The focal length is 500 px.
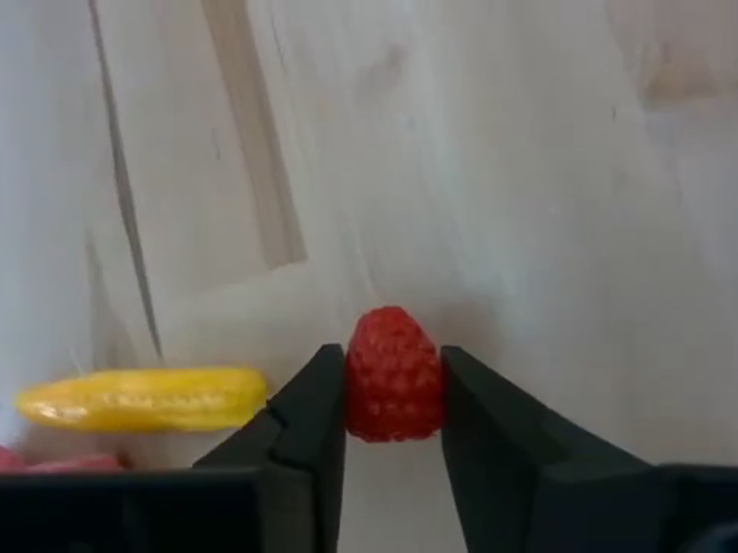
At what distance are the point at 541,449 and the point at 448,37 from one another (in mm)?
108

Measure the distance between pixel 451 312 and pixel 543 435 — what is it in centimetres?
5.5

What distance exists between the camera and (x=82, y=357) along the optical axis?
0.129 metres

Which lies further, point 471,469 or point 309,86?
point 309,86

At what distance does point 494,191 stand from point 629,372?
52 mm

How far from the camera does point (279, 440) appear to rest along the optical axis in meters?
0.064

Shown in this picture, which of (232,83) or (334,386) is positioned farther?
(232,83)

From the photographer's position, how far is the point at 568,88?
0.415 ft

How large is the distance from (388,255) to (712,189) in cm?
7.7

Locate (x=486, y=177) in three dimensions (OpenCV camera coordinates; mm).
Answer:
(29, -25, 125)

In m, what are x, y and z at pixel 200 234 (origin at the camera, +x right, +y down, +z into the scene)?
(-0.045, -0.011, 0.130)

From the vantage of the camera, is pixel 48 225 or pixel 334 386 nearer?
pixel 334 386

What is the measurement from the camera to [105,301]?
0.130m

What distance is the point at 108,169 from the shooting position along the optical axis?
136 millimetres

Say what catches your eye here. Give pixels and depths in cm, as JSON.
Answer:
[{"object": "small red berry", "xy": [392, 374], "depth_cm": 9.4}]

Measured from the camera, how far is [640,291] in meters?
0.118

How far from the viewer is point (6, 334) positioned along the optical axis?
13.2cm

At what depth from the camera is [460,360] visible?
3.82 inches
